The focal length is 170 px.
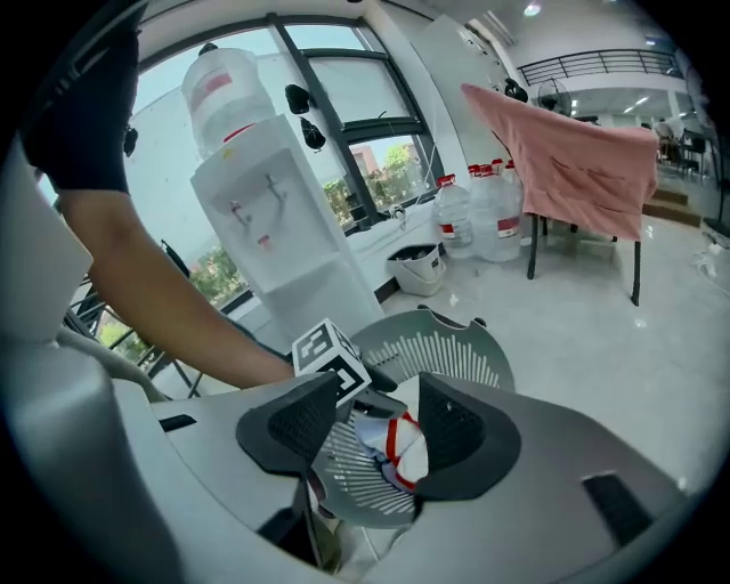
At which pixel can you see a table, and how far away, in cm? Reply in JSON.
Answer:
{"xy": [533, 244], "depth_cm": 61.5}

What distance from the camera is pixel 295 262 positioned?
1.445ft

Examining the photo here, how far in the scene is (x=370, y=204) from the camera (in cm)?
112.5

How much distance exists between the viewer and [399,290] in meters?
1.043

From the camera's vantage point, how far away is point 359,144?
1058 mm

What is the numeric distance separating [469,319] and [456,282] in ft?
0.975

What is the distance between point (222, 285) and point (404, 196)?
152.3 cm

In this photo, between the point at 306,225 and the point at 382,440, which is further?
the point at 306,225

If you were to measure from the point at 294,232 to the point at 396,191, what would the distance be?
4.025 ft

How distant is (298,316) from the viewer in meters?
0.476

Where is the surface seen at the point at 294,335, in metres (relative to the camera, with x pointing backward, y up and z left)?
(-0.494, -0.143, 0.248)

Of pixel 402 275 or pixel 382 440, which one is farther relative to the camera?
pixel 402 275

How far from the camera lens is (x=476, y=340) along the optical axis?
273 millimetres

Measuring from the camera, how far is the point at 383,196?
50.51 inches

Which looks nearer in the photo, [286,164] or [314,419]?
[314,419]

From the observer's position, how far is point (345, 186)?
3.590ft

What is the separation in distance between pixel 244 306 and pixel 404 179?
60.82 inches

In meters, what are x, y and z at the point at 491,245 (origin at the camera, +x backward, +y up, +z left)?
(-0.834, 0.242, -0.641)
